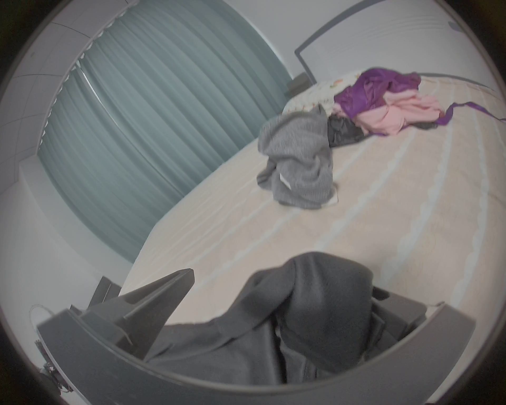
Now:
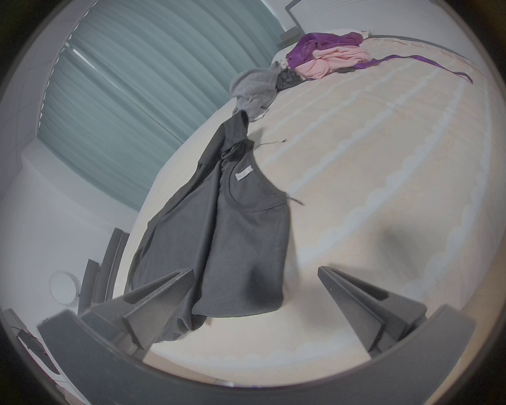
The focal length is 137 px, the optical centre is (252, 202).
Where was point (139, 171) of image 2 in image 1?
[133, 220]
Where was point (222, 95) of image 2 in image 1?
[228, 147]
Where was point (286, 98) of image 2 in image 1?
[364, 166]
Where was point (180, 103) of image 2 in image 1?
[183, 152]
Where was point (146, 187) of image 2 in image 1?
[140, 237]
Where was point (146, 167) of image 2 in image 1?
[141, 216]
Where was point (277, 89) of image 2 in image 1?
[330, 145]
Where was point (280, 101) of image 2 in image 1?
[353, 170]
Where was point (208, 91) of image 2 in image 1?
[214, 141]
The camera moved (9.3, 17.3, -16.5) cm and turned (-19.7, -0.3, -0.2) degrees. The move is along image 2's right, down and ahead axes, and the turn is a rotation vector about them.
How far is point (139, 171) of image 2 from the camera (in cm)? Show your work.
Match in image 1: (133, 220)
Lens distortion: too large to triangulate
Depth: about 154.9 cm
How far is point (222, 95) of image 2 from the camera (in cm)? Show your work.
Match in image 1: (228, 147)
Lens distortion: too large to triangulate
Depth: about 118.7 cm
